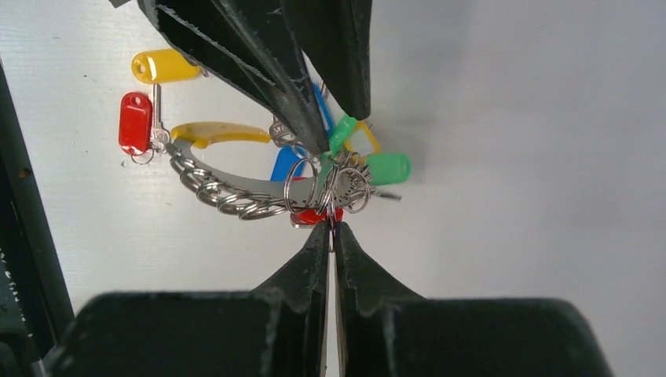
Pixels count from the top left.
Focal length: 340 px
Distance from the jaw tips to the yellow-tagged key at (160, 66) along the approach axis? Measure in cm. approx. 14.1 cm
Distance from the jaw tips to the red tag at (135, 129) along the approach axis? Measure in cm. approx. 11.7 cm
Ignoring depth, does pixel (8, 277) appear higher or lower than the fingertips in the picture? lower
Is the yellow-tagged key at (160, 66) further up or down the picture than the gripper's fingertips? up
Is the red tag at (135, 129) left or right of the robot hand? left
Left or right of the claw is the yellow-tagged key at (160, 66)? left
